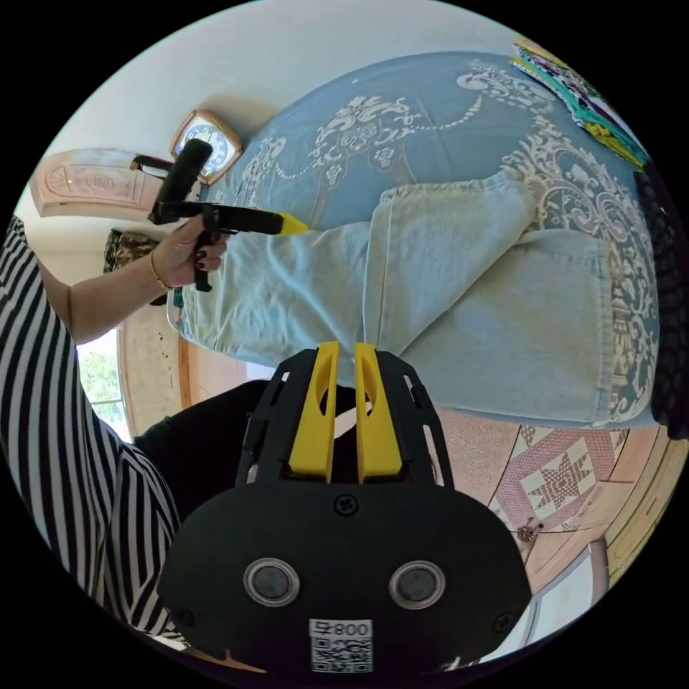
Estimate the extra distance from the camera to pixel x=175, y=347 compared with pixel x=386, y=346.
2583mm.
Check whether the distance from the camera to pixel x=476, y=280 exceeds 490mm.
No.
How much distance separates the camera from pixel x=515, y=372?
225mm.
Pixel x=477, y=285 is how far from the camera?
245mm.
What's the camera's distance to pixel x=513, y=262?
208mm.
